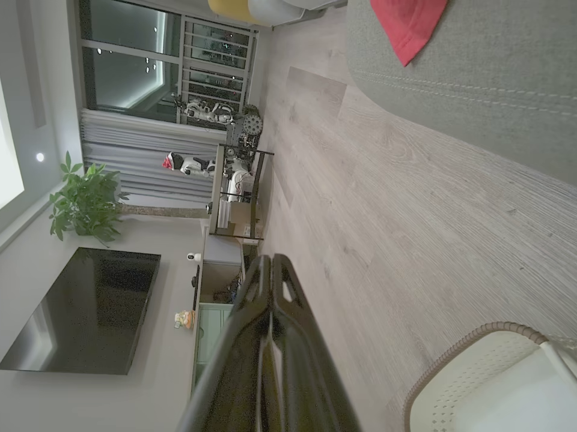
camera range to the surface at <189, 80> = 3.60 metres
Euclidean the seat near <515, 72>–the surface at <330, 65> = 1.39 metres
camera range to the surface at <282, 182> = 2.08 metres
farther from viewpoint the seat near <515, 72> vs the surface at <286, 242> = The surface at <286, 242>
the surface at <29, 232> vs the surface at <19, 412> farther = The surface at <29, 232>
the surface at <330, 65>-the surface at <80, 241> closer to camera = The surface at <330, 65>
